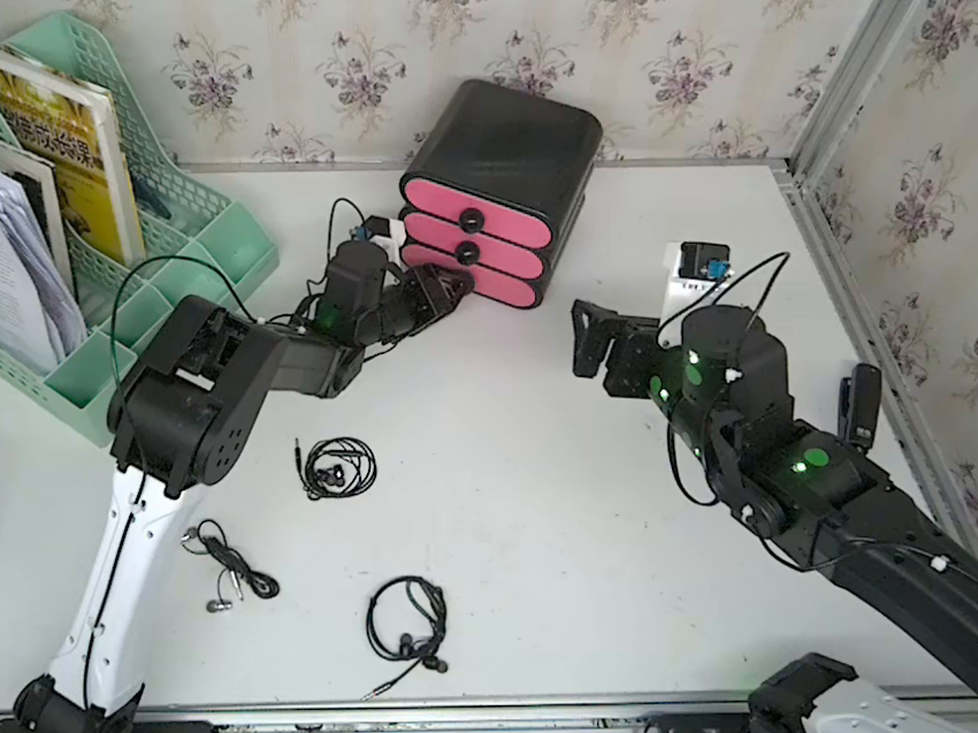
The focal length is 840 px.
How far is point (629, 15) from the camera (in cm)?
110.0
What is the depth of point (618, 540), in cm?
89.7
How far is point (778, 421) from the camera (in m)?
0.60
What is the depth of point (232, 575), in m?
0.85
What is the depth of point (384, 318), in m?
0.94
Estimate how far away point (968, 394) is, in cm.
95.8
